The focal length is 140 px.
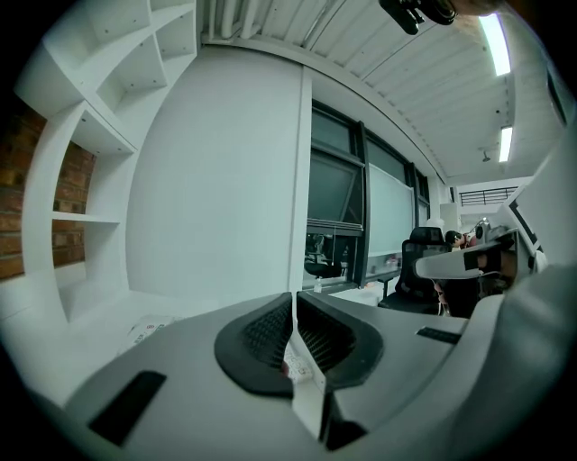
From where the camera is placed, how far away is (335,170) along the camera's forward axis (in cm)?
135.6

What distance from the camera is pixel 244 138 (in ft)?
2.283

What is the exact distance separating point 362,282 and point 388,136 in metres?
2.117

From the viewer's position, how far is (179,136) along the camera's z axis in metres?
0.552

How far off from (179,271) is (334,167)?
61.83 inches

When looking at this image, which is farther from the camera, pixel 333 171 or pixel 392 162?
pixel 392 162

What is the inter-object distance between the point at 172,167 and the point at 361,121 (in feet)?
6.904

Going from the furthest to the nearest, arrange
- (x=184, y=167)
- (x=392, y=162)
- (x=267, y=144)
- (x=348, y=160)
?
1. (x=392, y=162)
2. (x=348, y=160)
3. (x=267, y=144)
4. (x=184, y=167)

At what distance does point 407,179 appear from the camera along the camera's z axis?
205.1cm

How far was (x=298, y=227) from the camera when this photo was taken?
2.702 feet

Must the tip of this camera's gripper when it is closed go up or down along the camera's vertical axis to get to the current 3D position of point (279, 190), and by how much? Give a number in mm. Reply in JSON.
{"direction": "up", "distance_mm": 284}

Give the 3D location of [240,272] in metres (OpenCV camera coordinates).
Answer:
(-0.269, 0.237, 0.704)

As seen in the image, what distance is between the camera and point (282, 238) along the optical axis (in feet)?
2.615

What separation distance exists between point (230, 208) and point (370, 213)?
4.578 feet

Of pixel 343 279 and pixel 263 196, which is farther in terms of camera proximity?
pixel 343 279

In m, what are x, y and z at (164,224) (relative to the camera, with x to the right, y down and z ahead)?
(-0.634, -0.023, 0.551)

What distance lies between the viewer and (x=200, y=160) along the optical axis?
61.1cm

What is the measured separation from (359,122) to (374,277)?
207.4 cm

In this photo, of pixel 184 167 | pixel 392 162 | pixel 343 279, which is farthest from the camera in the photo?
pixel 392 162

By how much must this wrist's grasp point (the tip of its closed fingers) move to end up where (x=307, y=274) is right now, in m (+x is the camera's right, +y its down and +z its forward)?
(0.176, 0.397, 1.207)

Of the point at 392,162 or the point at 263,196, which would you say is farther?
the point at 392,162

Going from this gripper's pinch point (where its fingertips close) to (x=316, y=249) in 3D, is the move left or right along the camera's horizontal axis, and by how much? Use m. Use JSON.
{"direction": "right", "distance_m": 0.263}

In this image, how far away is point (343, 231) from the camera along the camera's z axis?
4.198ft

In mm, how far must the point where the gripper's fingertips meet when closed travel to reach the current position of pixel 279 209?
700

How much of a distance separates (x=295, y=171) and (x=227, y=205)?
0.460 metres

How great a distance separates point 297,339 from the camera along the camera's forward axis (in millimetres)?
337

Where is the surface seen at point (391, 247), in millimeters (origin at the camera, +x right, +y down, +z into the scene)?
(1503, 264, 1725)
